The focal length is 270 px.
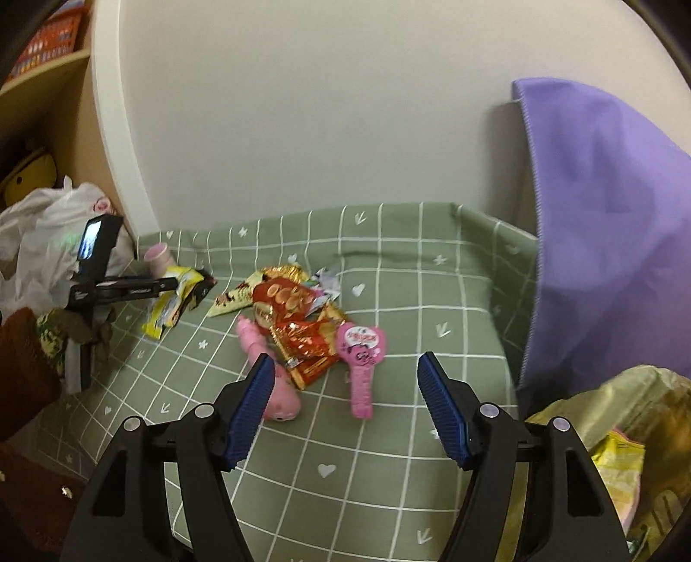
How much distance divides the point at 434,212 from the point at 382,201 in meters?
0.07

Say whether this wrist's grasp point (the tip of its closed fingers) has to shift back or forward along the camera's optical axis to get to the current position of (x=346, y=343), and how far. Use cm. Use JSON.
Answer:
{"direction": "forward", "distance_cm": 11.8}

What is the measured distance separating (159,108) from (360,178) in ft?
1.14

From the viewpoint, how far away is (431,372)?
96 mm

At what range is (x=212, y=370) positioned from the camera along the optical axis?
0.892ft

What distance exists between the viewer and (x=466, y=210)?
0.26m

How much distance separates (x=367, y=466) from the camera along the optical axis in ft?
0.63

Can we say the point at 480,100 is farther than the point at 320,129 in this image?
No

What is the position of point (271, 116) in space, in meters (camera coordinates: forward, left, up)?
(0.271, 0.093, 0.215)

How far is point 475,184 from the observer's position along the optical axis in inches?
10.77

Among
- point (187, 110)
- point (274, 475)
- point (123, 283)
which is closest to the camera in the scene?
point (274, 475)

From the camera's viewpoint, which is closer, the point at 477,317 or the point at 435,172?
the point at 477,317

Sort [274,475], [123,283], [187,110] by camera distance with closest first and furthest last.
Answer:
[274,475] → [123,283] → [187,110]

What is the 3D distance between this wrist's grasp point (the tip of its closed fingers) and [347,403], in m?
0.13

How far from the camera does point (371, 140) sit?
27.1 cm

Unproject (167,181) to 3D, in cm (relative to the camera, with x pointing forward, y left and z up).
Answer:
(35.9, 31.0, 19.0)

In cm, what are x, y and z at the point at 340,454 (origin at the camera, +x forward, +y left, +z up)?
(20.3, 0.5, -14.4)

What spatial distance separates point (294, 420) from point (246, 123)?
0.35m

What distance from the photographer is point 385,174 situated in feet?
0.97

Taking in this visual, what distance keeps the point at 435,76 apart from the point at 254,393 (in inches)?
12.40

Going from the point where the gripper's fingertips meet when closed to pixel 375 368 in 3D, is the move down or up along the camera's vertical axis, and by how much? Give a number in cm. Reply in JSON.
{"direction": "down", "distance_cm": 4.1}

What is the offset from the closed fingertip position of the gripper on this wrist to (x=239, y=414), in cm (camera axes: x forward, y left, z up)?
(-5.6, 3.5, -0.3)

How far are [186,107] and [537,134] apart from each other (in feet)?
1.45

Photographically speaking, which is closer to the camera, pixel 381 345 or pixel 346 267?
pixel 381 345

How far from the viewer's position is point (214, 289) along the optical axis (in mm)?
377

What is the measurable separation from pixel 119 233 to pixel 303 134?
0.37 meters

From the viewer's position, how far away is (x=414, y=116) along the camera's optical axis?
24.1cm
